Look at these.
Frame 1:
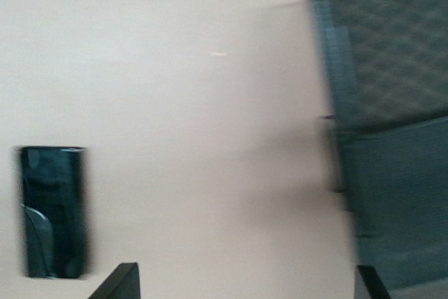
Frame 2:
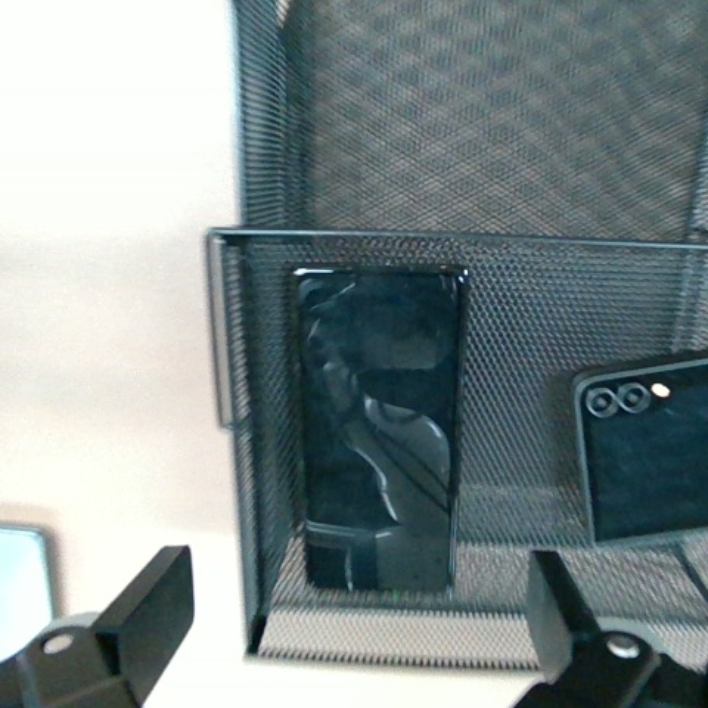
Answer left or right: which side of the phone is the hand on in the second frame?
Left
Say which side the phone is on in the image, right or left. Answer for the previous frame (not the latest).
Left
